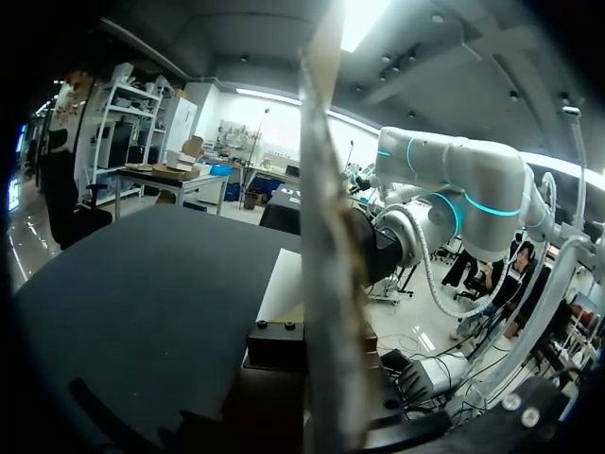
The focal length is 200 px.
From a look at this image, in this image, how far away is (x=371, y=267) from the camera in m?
0.26

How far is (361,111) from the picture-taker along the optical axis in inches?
153.77

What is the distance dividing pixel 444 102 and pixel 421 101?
1.912 ft

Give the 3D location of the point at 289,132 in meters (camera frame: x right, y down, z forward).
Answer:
(-0.518, -2.408, 4.282)

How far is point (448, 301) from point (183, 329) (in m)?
3.04

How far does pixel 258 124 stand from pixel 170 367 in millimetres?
4922

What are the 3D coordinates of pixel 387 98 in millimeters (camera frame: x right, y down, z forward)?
(1740, -3116, 3562)

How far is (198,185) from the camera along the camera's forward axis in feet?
4.39

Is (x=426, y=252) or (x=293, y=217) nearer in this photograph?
(x=426, y=252)

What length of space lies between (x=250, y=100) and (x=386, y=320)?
16.645 feet

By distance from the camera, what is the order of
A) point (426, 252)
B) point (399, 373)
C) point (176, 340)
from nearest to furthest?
1. point (176, 340)
2. point (426, 252)
3. point (399, 373)

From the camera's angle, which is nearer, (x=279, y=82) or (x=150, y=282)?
(x=150, y=282)

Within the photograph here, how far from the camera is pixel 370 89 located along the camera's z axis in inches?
126.28

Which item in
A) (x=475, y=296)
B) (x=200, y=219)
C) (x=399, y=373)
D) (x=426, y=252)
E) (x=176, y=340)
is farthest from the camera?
(x=475, y=296)

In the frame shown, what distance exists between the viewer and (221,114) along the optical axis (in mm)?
3803

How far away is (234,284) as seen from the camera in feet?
1.19

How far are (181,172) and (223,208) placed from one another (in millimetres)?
2258

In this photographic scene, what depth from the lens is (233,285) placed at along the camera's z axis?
35.7 cm

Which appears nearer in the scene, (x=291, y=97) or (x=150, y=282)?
(x=150, y=282)

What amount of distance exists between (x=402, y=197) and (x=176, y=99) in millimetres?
3766

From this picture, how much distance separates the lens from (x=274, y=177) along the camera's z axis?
409.3cm

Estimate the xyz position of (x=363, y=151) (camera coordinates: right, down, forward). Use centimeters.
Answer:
(134.6, -213.3, 472.5)

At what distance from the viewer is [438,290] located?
248.4 centimetres
